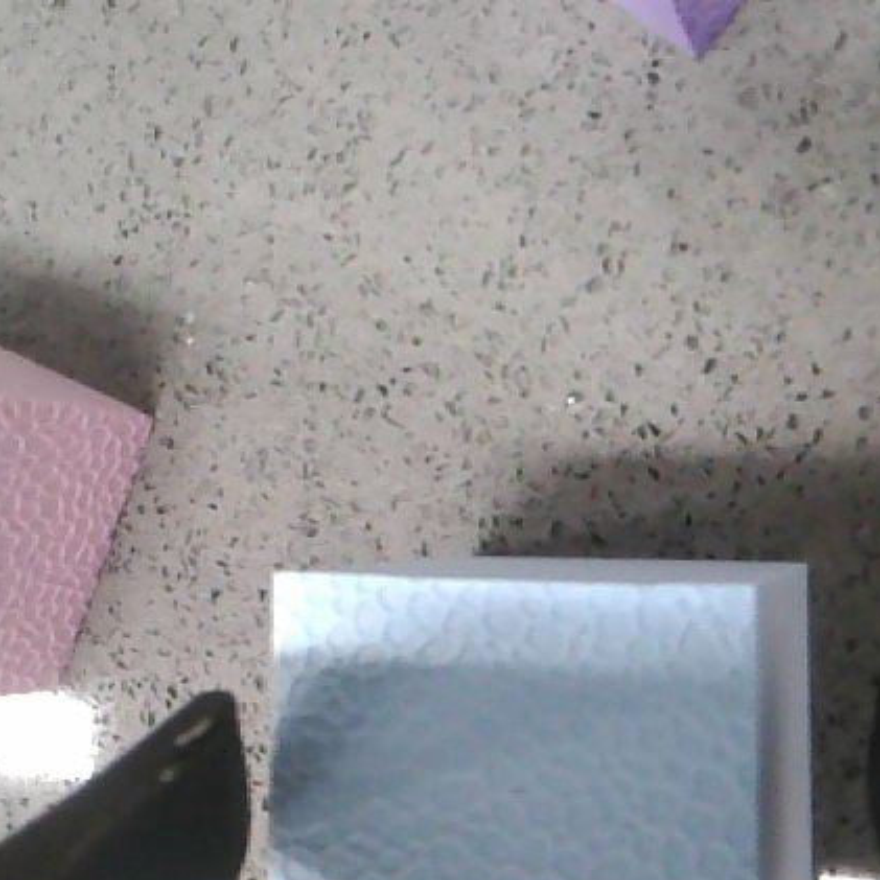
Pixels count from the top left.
Prompt: The gripper needs to line up with the block at (x=11, y=460); what side-to-side move does that take? Roughly is fine.
Response: About 10 cm left, I think.

Prompt: How far ahead along the tool axis is the block at (x=11, y=460) from the TCP? Roughly is fine.
Response: 7 cm along the approach axis.

Prompt: Find how much the block at (x=11, y=460) is above or below the end effector axis, per the wrist camera. Roughly is fine.
Response: The block at (x=11, y=460) is 1 cm up.

